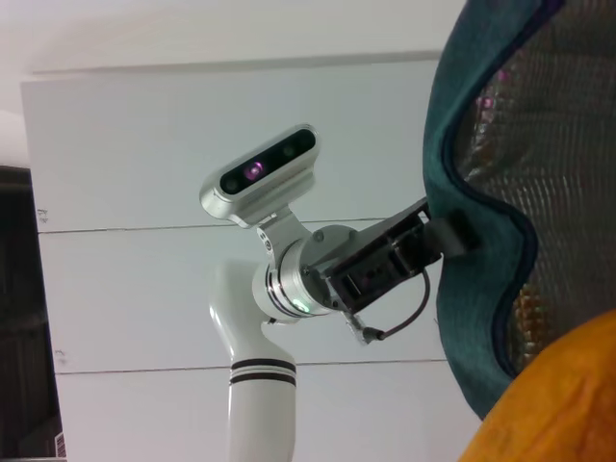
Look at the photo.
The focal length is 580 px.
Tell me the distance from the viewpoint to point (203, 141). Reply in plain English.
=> It's roughly 3.8 feet from the lens.
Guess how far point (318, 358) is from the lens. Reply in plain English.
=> Close to 4.1 feet.
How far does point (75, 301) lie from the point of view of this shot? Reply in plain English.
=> 4.1 feet.
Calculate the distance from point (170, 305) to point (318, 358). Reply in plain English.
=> Roughly 1.1 feet.
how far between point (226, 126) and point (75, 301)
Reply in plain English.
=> Just about 1.6 feet.
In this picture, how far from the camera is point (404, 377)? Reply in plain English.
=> Approximately 4.1 feet.
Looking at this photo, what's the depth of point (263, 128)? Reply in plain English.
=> Roughly 3.8 feet.
